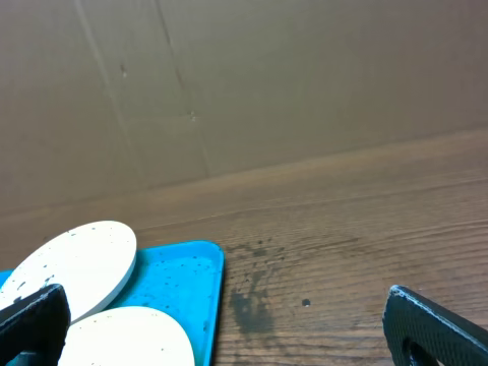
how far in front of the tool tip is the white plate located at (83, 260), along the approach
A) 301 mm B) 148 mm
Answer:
A) 301 mm
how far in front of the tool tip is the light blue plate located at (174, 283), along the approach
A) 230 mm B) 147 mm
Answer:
A) 230 mm
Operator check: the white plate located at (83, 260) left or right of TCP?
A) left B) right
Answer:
A) left
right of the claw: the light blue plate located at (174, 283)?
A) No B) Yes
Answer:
A) No
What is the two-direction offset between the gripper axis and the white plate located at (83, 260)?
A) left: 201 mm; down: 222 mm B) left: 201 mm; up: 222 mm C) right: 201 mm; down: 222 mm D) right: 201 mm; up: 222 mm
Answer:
A) left: 201 mm; down: 222 mm
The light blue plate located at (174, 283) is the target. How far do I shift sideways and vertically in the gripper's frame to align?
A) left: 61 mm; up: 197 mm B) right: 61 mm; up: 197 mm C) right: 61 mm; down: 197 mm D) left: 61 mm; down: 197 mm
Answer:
D) left: 61 mm; down: 197 mm
